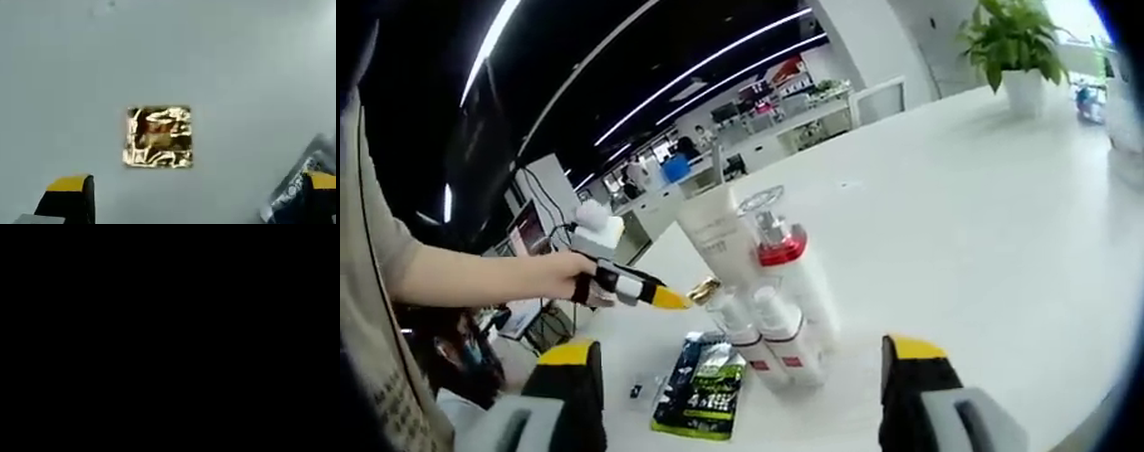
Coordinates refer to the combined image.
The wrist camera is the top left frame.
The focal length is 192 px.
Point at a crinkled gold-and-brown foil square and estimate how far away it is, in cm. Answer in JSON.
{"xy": [158, 136], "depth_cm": 17.7}
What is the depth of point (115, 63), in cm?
22.2
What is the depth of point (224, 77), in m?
0.223
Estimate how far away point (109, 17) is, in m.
0.275
